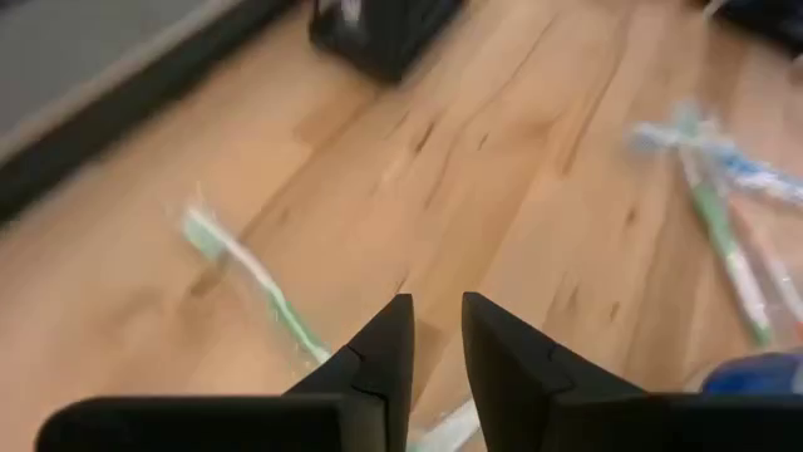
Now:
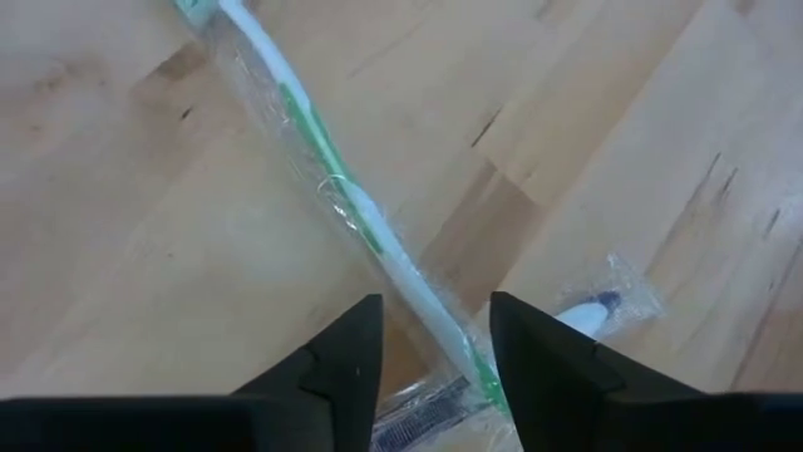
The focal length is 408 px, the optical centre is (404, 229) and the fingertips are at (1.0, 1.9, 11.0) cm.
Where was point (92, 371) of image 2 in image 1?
out of view
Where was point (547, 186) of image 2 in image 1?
[447, 317]
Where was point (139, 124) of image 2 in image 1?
[181, 328]
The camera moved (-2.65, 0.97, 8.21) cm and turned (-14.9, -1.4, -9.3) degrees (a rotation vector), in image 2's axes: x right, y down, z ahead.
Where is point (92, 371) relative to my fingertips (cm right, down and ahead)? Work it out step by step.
In image 1: out of view, so can't triangulate
Depth by eye ≈ 10.9 cm
Right of the camera ≈ -8.5 cm
Down from the camera ≈ 3.8 cm
Offset = (right, down, depth) - fingertips = (-8.5, 3.8, 10.9) - (1.0, 1.9, 11.0) = (-9.5, 1.9, -0.1) cm
Between the fingers? no
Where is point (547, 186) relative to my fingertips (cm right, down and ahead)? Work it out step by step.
In image 1: (447, 317)
Lens distortion: small
With the camera's turn undone = (447, 317) rotated by (14.9, 1.4, 9.3) degrees = (450, 217)
Parallax in x = 450 - 547 = -97 px
Pixels from centre = 450 - 404 = 46 px
Depth = (focal length · move right - pixels from centre · move ahead) / parallax = (408 · (-2.65) - 46 · 8.21) / (-97) = (-1081.2 - 377.66) / (-97) = -1458.86 / (-97) = 15.0 cm
Right of the camera = (x - centre x) · depth / focal length = (547 - 404) · 15.0 / 408 = 5.3 cm
Down from the camera = (y - centre y) · depth / focal length = (186 - 229) · 15.0 / 408 = -1.6 cm
Offset = (right, down, depth) - fingertips = (5.3, -1.6, 15.0) - (1.0, 1.9, 11.0) = (4.3, -3.5, 4.0) cm
Between the fingers? no
